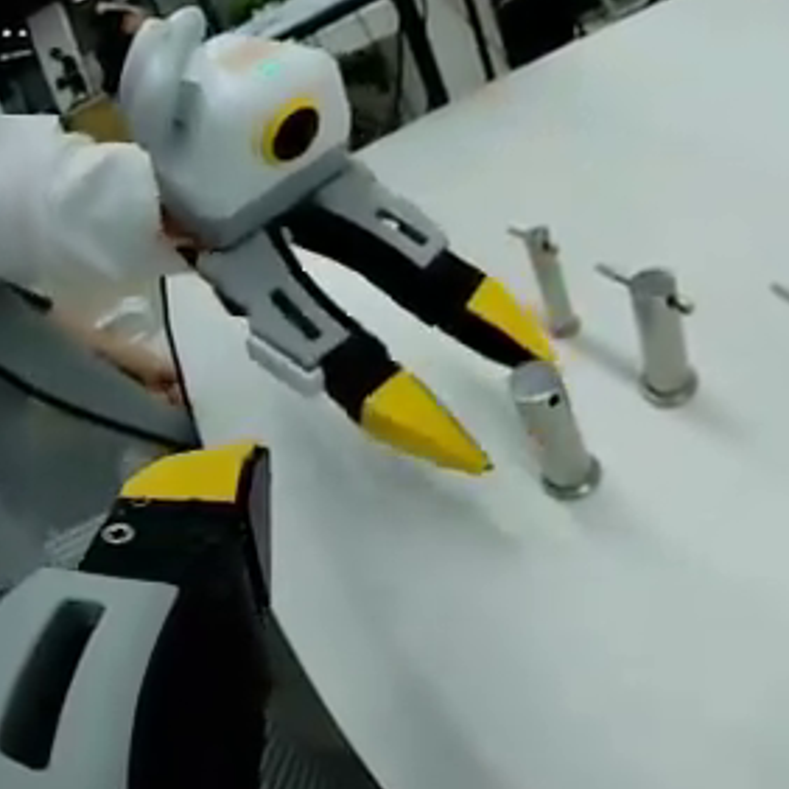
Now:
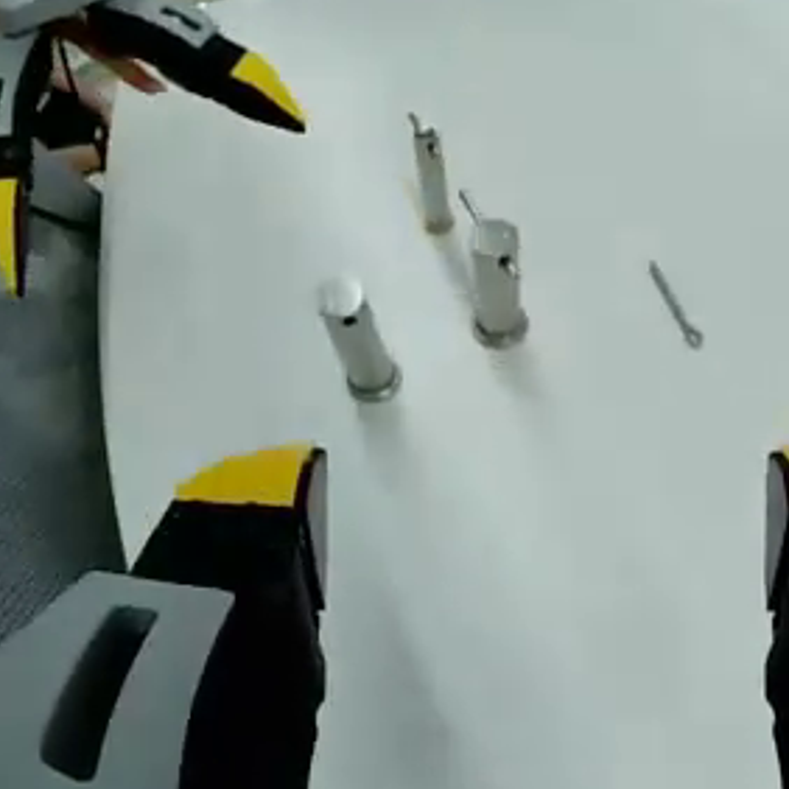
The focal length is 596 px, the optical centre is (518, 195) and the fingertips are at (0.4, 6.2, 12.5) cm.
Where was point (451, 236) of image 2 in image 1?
[583, 333]
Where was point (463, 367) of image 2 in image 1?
[653, 433]
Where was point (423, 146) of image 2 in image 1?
[537, 247]
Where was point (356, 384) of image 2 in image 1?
[557, 484]
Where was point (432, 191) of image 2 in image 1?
[552, 295]
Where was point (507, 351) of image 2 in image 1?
[685, 405]
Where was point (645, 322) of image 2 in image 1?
out of view
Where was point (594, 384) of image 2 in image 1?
[779, 399]
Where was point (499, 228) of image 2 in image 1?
[652, 275]
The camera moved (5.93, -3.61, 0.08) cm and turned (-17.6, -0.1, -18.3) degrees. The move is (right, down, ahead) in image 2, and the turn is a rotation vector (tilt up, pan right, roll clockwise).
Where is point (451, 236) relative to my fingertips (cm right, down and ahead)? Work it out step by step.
Match in image 1: (583, 333)
Lens distortion: small
With the camera's turn undone = (583, 333) rotated by (17.6, 0.1, 18.3) degrees = (566, 164)
Disparity in x = 566 - 451 = 115 px
Pixels from centre = 566 - 518 = 48 px
Depth = (focal length · move right - pixels from centre · move ahead) / disparity = (596 · 5.93 - 48 · 0.08) / 115 = (3534.28 - 3.84) / 115 = 3530.44 / 115 = 30.7 cm
Right of the camera = (x - centre x) · depth / focal length = (451 - 518) · 30.7 / 596 = -3.5 cm
Down from the camera = (y - centre y) · depth / focal length = (236 - 195) · 30.7 / 596 = 2.1 cm
From the fingertips = (right, down, depth) - fingertips = (-3.5, 2.1, 30.7) - (0.4, 6.2, 12.5) = (-3.9, -4.1, 18.2) cm
Between the fingers? no
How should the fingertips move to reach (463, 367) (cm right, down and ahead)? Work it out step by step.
Match in image 1: (653, 433)
Lens distortion: large, but it has little effect on this depth
With the camera's turn undone = (653, 433) rotated by (17.6, 0.1, 18.3) degrees = (596, 269)
Disparity in x = 596 - 463 = 133 px
Pixels from centre = 596 - 518 = 78 px
Depth = (focal length · move right - pixels from centre · move ahead) / disparity = (596 · 5.93 - 78 · 0.08) / 133 = (3534.28 - 6.24) / 133 = 3528.04 / 133 = 26.5 cm
Right of the camera ≈ -2.5 cm
Down from the camera ≈ 7.9 cm
From the fingertips = (right, down, depth) - fingertips = (-2.5, 7.9, 26.5) - (0.4, 6.2, 12.5) = (-2.9, 1.7, 14.0) cm
Between the fingers? no
